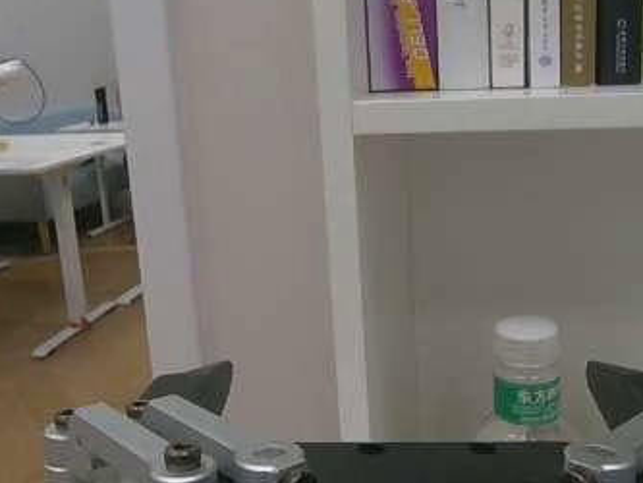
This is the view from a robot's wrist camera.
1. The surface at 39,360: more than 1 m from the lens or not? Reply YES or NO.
YES
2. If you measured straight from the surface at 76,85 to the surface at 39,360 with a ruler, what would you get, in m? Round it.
Around 2.8 m
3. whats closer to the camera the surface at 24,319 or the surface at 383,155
The surface at 383,155
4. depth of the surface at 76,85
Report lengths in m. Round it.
Around 5.2 m
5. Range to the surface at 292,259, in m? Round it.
Around 0.7 m
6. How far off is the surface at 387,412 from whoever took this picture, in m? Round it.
Around 0.5 m
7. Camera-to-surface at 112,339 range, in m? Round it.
Around 3.1 m
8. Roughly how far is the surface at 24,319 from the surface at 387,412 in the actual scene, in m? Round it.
Around 3.1 m
